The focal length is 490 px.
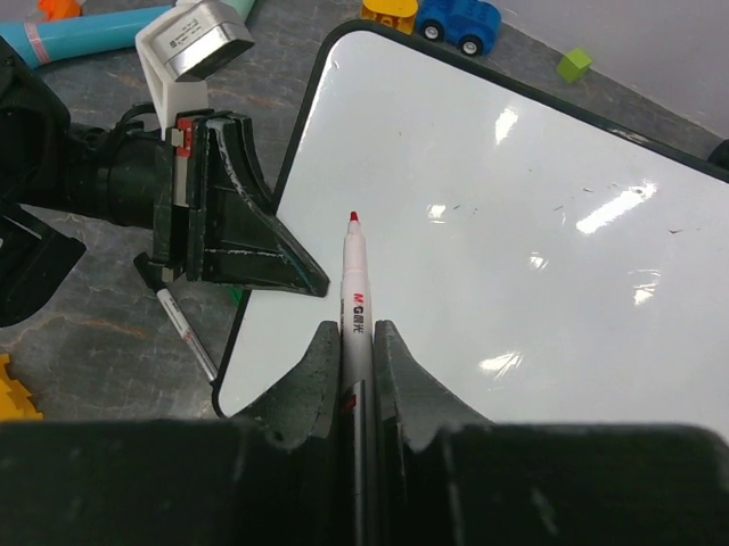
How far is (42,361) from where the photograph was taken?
15.83 inches

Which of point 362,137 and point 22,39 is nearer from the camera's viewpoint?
point 362,137

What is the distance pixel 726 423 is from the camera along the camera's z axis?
0.296m

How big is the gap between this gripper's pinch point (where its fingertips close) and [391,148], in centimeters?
16.0

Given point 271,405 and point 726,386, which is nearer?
point 271,405

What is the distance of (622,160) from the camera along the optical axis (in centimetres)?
26.2

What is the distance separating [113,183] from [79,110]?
0.273 meters

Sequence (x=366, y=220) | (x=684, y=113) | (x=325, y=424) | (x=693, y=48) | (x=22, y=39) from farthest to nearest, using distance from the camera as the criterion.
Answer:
(x=684, y=113)
(x=693, y=48)
(x=22, y=39)
(x=366, y=220)
(x=325, y=424)

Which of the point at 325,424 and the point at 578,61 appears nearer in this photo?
the point at 325,424

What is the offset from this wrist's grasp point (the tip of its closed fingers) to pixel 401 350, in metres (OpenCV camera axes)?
(0.010, 0.001, -0.032)

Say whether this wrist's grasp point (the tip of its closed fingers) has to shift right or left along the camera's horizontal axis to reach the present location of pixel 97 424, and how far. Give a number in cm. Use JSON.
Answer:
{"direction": "left", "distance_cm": 1.8}

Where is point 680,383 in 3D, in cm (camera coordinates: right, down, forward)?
(19.1, 6.7, 29.4)

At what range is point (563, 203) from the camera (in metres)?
0.275

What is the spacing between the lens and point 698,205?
26.3 cm

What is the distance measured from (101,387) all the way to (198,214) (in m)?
0.208

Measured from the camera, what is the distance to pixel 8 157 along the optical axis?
9.67 inches

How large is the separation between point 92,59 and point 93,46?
0.062ft

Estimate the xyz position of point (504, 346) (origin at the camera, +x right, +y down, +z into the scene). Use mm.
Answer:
(89, 47, 314)

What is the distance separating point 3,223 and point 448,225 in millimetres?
245

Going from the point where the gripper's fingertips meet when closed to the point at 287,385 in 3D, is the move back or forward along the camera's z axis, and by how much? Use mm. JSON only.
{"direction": "back", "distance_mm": 54}

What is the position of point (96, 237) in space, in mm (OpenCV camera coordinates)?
(-244, -33, 445)

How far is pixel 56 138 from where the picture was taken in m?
0.263

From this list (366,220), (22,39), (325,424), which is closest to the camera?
(325,424)

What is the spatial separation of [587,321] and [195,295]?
1.042 ft

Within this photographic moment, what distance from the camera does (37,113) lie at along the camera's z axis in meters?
0.242

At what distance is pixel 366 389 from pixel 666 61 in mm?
614

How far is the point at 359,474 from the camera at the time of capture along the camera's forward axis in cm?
9.3
